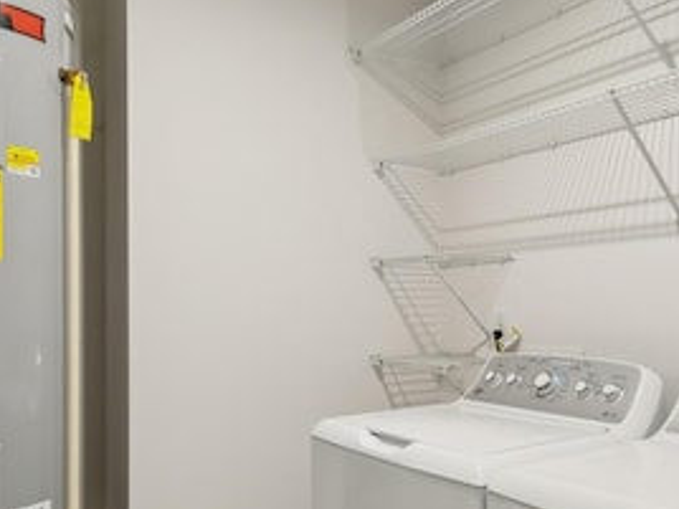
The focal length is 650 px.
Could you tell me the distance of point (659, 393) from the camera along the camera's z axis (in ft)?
4.92

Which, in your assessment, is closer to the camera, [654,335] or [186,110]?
[654,335]

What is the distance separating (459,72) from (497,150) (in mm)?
446

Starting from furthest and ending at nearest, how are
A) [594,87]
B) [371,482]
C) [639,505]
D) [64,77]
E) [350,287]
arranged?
[350,287] > [594,87] > [64,77] > [371,482] > [639,505]

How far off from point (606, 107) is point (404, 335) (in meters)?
1.11

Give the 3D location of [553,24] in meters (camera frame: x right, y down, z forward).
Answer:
(0.73, -0.76, 2.15)

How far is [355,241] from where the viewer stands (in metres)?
2.37

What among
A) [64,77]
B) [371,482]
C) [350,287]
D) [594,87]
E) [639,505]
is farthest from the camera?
[350,287]

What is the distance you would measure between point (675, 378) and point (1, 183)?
1699 millimetres

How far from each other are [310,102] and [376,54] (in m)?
0.34

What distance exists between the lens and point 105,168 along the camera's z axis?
7.45 feet

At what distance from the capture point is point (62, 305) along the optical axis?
163 centimetres

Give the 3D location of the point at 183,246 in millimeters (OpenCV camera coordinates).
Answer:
(-455, -10, 2069)

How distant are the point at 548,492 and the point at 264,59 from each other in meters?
1.73

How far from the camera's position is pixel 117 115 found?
2.13 meters

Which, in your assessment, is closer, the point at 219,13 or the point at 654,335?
the point at 654,335

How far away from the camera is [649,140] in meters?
1.80

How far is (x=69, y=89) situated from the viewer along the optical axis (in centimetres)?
166

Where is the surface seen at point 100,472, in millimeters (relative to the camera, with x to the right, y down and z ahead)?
(-763, 726, 2177)

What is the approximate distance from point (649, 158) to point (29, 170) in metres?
1.57

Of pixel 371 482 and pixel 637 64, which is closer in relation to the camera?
pixel 371 482

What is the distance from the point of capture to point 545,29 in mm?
2183

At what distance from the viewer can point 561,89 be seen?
2.09m
